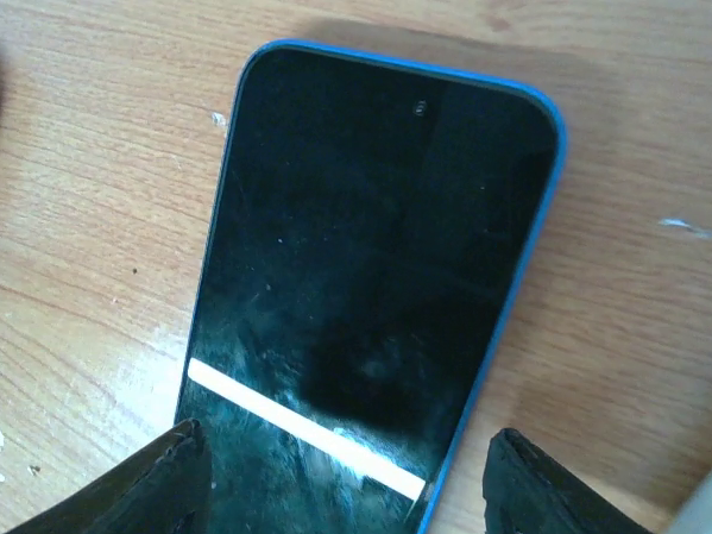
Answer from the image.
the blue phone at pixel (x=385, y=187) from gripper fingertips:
53 mm
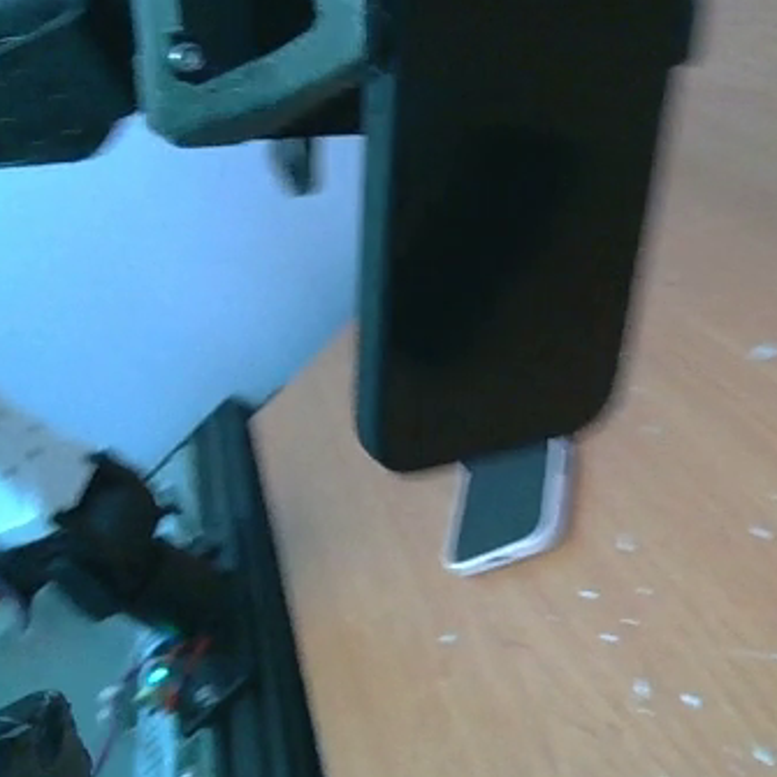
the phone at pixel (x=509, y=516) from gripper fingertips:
400 mm
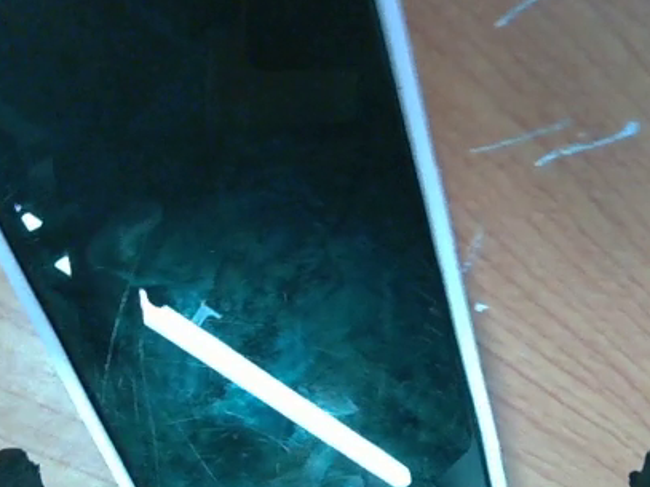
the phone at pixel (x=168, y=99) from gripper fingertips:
65 mm
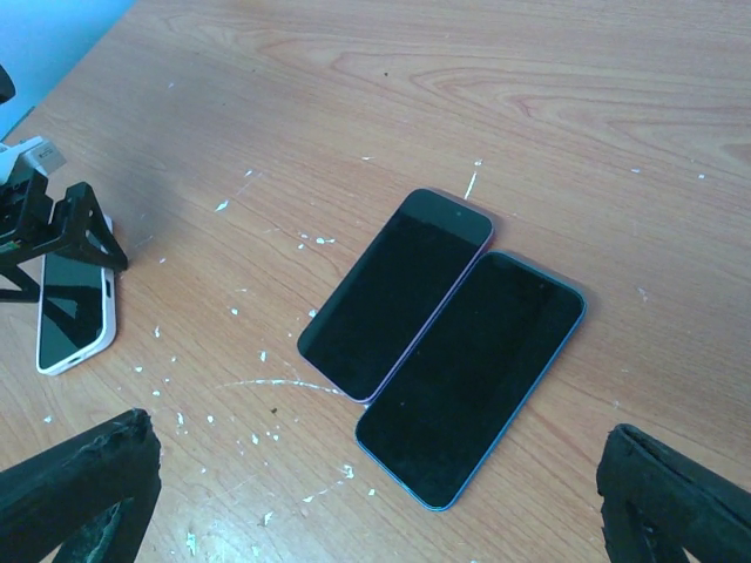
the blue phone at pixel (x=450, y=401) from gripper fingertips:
174 mm
